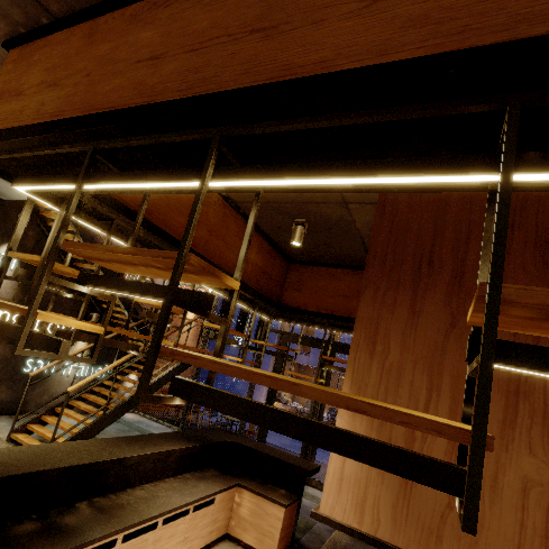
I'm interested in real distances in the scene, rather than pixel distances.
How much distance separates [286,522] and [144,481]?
2239 mm

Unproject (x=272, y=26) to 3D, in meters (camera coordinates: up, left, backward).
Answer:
(1.11, 0.02, -1.63)

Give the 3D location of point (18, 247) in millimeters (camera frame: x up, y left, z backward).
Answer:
(619, 5892, -7832)

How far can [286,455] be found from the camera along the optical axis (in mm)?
6252

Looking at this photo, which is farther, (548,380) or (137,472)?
(137,472)

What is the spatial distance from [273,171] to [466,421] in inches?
50.7

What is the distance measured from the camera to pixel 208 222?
4.48 m

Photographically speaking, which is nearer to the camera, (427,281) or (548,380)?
(548,380)

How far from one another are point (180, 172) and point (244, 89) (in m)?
0.64

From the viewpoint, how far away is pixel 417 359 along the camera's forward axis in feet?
9.40

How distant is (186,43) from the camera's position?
1.85 metres

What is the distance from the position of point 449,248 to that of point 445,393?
1.14 m

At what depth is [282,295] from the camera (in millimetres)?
6758

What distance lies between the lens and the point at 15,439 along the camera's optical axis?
6.41 m

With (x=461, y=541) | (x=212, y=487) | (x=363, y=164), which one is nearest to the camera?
(x=363, y=164)

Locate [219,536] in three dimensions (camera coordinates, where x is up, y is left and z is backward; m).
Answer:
(-3.77, 0.81, -5.06)

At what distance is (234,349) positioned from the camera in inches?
1175

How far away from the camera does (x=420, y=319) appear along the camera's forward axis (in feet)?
9.69

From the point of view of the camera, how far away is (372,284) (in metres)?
3.18

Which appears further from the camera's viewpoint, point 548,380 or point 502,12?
point 548,380

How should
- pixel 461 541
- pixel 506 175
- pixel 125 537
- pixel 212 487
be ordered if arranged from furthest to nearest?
pixel 212 487 → pixel 125 537 → pixel 461 541 → pixel 506 175

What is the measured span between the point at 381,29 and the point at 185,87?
0.90 meters

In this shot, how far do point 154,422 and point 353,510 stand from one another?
387 inches
